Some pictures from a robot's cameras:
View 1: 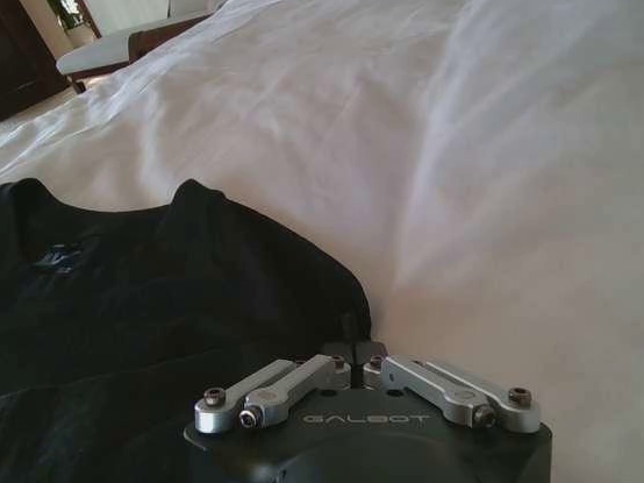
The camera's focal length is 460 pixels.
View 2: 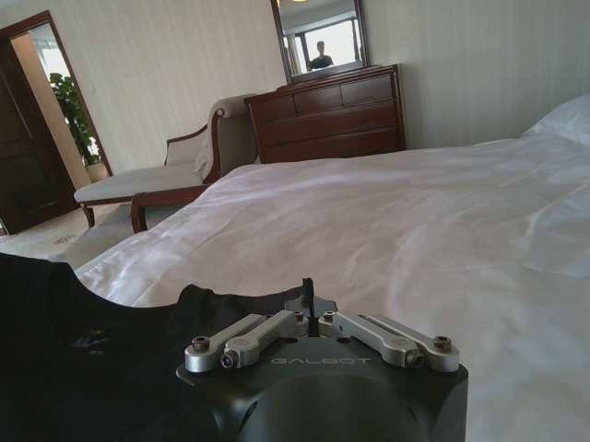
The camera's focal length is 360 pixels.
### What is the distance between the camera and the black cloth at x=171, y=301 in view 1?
24.5 cm

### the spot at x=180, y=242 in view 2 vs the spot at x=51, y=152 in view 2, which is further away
The spot at x=51, y=152 in view 2

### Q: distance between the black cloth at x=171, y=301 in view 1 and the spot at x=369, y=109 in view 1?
21.3 cm

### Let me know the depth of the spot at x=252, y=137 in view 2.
316.5 cm

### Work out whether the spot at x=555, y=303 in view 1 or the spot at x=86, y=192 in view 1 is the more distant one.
The spot at x=86, y=192 in view 1

